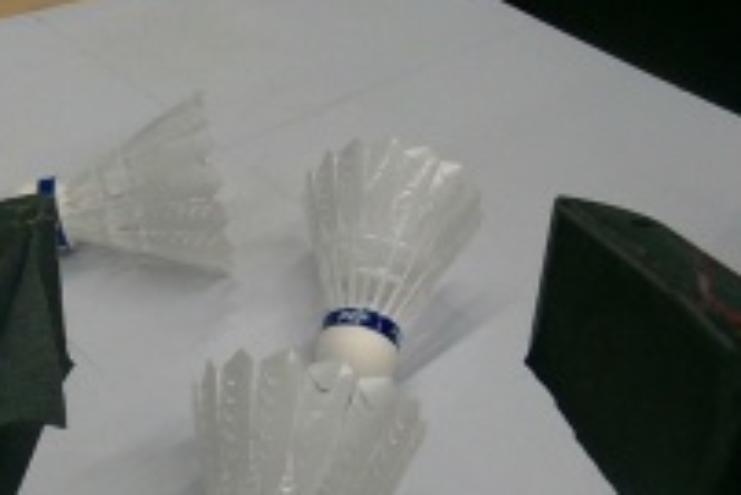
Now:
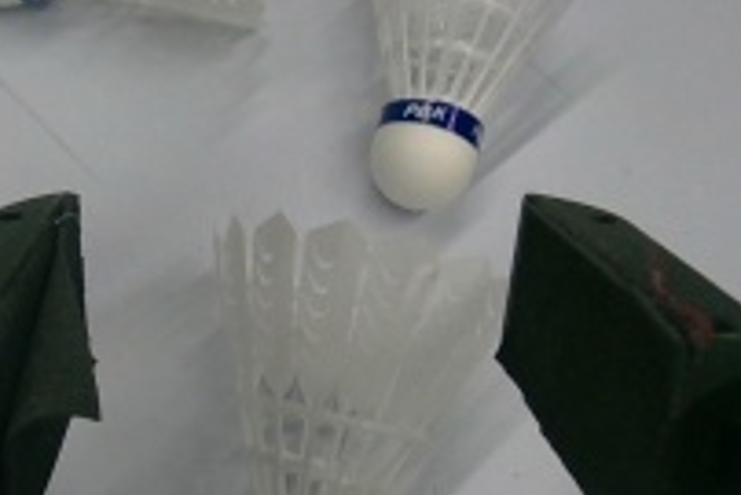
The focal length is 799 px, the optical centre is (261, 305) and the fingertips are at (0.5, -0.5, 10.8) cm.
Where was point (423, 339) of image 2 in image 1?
[350, 438]
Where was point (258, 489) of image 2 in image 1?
out of view
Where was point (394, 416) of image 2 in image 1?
out of view
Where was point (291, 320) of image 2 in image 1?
[249, 426]
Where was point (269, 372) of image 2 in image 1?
[232, 474]
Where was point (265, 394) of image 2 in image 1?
[229, 493]
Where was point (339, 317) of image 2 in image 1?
[284, 420]
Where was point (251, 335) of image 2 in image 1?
[219, 447]
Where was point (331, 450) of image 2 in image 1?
out of view
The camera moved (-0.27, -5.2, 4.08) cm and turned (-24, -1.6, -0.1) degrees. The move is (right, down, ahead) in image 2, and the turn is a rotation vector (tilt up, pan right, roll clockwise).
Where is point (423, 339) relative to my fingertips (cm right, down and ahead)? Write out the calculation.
Same point in image 1: (350, 438)
Lens distortion: small
Corrected for the turn = (350, 438) rotated by (24, 1.6, 0.1) degrees = (375, 98)
Parallax in y = 98 - 339 = -241 px
Pixels from centre = 98 - 305 = -207 px
Depth = (focal length * move down - pixels from centre * move ahead) / parallax = (799 * (-5.2) - (-207) * 4.08) / (-241) = (-4154.8 - (-844.56)) / (-241) = -3310.24 / (-241) = 13.7 cm
Right of the camera = (x - centre x) * depth / focal length = (423 - 261) * 13.7 / 799 = 2.8 cm
Down from the camera = (y - centre y) * depth / focal length = (339 - 305) * 13.7 / 799 = 0.6 cm
Offset = (right, down, depth) - fingertips = (2.8, 0.6, 13.7) - (0.5, -0.5, 10.8) = (2.3, 1.1, 2.9) cm
Would closing now pinch that exact spot? no
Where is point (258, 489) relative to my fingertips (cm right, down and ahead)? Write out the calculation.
Same point in image 1: out of view, so can't triangulate
Estimated depth ≈ 14.7 cm
Right of the camera = (x - centre x) * depth / focal length = (258 - 261) * 14.7 / 799 = -0.1 cm
Down from the camera = (y - centre y) * depth / focal length = (489 - 305) * 14.7 / 799 = 3.4 cm
Offset = (right, down, depth) - fingertips = (-0.1, 3.4, 14.7) - (0.5, -0.5, 10.8) = (-0.6, 3.9, 3.9) cm
Would closing now pinch that exact spot? no
